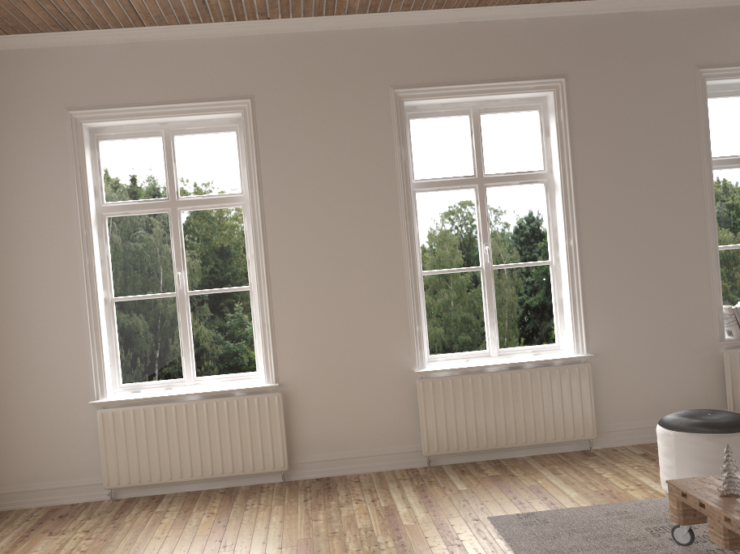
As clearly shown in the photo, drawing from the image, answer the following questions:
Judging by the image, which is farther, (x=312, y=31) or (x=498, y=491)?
(x=312, y=31)

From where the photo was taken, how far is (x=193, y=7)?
14.6 feet

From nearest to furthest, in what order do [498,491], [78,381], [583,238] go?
1. [498,491]
2. [78,381]
3. [583,238]

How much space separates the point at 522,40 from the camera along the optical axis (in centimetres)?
502

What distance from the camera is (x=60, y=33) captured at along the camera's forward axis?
15.3 feet

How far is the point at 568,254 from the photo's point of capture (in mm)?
5073

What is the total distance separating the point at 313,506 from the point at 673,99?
3702mm

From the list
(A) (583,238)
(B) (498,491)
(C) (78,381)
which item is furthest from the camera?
(A) (583,238)

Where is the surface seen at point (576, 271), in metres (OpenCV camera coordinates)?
(1.44, -0.04, 5.06)

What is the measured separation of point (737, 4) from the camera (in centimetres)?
516

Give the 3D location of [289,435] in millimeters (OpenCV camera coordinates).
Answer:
(-546, 1078, 4860)

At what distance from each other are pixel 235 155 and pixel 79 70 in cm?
114

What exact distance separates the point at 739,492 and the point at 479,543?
119cm

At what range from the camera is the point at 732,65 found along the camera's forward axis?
5.15 meters

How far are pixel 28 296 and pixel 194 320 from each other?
1.08m

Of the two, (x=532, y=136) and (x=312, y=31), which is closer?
(x=312, y=31)

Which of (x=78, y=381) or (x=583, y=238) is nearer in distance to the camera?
(x=78, y=381)

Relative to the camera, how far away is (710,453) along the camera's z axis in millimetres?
3721

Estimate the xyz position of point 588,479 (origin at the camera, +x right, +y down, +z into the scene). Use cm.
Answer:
(132, 123, 438)

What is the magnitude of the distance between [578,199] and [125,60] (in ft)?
10.6

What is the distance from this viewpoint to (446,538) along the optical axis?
142 inches

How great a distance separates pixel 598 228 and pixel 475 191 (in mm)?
893

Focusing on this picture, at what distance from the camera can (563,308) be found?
521 cm
